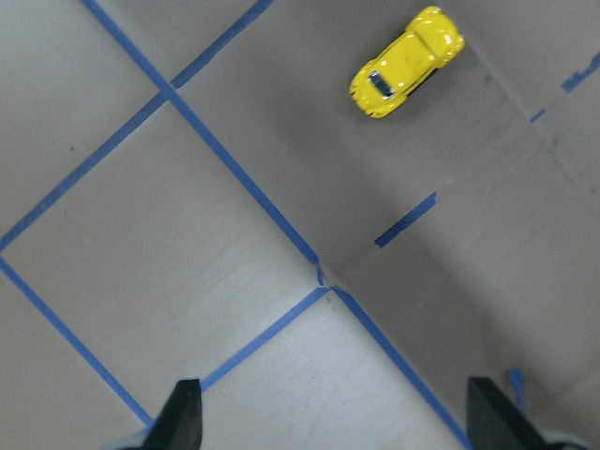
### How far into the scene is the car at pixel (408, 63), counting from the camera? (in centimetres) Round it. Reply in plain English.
The distance between the lens and the car at pixel (408, 63) is 38 centimetres.

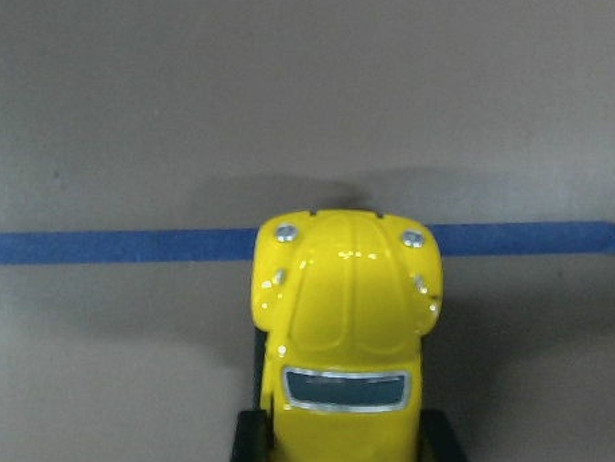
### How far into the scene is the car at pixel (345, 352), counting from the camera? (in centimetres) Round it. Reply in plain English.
The distance between the lens and the car at pixel (345, 352) is 15 centimetres.

